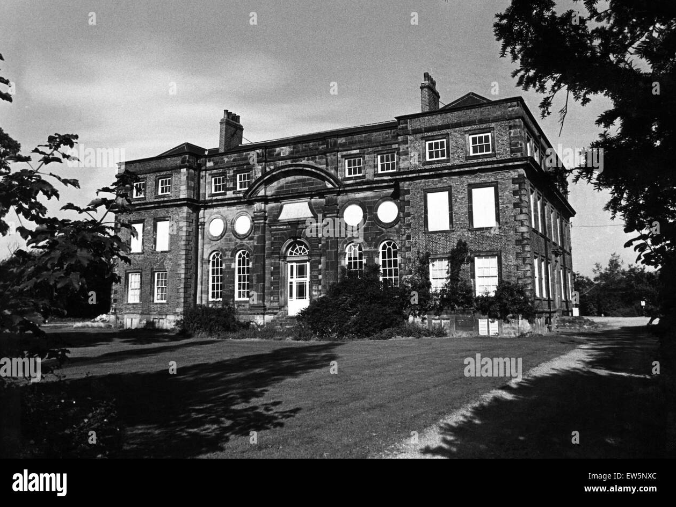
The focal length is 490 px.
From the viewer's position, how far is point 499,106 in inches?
919

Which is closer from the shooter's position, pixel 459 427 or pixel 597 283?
pixel 459 427

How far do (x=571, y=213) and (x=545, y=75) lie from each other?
36504 mm

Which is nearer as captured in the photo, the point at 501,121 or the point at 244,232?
the point at 501,121

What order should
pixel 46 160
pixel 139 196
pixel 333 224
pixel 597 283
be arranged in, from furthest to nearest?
pixel 597 283, pixel 139 196, pixel 333 224, pixel 46 160

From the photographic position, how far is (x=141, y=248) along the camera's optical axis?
105ft

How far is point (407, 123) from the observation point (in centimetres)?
2524

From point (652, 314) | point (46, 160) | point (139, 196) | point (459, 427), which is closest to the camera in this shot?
point (46, 160)

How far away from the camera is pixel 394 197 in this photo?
2612 centimetres

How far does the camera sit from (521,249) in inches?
877

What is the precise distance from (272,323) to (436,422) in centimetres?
2117

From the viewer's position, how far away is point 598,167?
483 cm

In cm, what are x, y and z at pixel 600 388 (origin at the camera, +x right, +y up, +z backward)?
(514, -264, -970)

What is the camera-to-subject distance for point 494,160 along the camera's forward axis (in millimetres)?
22943

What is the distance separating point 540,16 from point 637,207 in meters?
2.16

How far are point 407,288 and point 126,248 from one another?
20.1 m

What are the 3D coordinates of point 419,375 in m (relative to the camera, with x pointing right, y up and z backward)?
(1.88, -2.83, -11.47)

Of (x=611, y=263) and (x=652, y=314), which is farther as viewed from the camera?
(x=611, y=263)

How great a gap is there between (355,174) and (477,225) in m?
7.60

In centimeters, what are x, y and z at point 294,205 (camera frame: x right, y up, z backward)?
(-252, 278, -2858)

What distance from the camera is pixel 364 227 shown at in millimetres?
26605

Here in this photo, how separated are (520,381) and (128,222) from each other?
345 inches

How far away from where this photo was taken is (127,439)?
6695 millimetres
